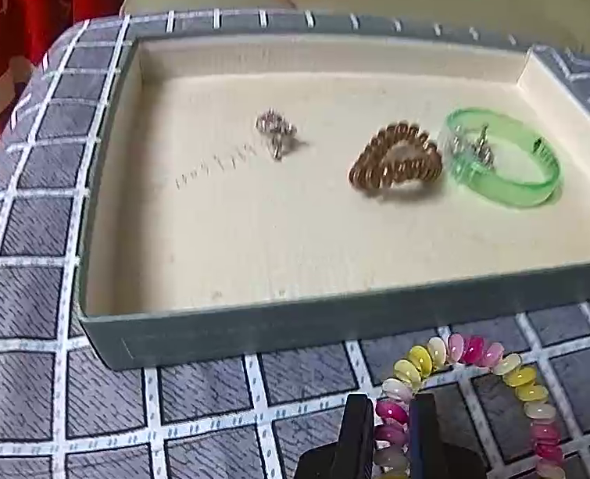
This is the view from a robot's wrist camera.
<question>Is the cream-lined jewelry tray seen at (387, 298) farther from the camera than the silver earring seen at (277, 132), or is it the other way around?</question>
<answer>silver earring</answer>
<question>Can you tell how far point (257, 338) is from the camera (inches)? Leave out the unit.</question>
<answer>7</answer>
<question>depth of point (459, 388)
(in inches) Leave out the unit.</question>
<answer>7</answer>
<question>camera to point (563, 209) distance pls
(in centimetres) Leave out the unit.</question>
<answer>24</answer>
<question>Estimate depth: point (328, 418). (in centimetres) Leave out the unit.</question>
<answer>16</answer>
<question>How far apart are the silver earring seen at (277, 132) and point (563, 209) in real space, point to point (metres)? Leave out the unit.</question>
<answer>0.16</answer>
